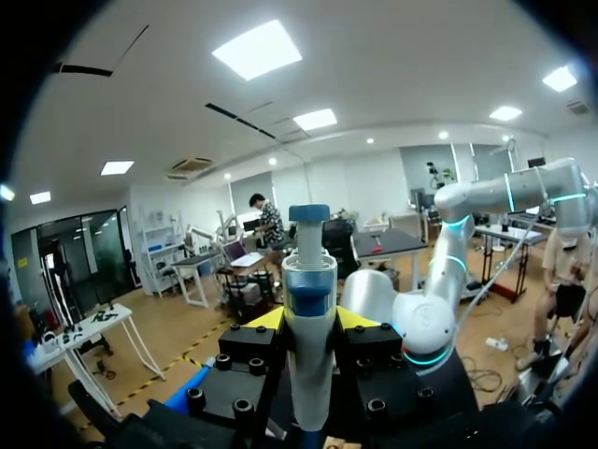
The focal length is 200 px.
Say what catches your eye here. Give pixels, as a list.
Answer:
- blue cap [309,213]

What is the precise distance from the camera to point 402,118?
2.90m

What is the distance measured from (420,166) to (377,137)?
1815mm

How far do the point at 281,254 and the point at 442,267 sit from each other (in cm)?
227.2

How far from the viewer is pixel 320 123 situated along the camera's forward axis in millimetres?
2890

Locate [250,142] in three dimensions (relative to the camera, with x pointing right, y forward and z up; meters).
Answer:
(-1.076, 3.312, 1.698)

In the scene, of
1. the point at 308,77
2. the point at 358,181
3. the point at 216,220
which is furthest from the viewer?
the point at 216,220

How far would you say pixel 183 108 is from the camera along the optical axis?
1.56 meters

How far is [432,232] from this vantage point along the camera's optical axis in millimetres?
4305

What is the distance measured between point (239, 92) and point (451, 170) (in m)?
2.54

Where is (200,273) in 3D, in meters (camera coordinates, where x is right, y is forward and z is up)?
(-2.806, 4.533, -1.032)

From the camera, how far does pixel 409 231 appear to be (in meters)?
4.71

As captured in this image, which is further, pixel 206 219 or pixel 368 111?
pixel 206 219

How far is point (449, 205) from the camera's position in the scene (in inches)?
16.88

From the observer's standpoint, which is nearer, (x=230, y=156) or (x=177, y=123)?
(x=177, y=123)

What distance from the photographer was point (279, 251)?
8.339 ft

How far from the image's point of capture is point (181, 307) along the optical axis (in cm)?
273.1

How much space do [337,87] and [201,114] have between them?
1.68 meters
